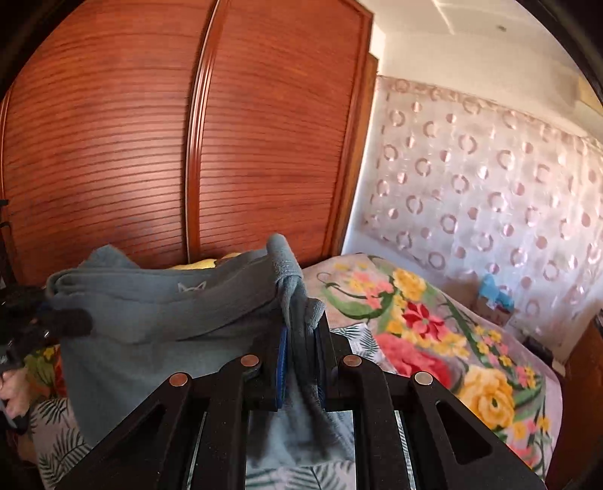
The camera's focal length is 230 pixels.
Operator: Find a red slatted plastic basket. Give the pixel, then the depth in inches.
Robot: not in frame
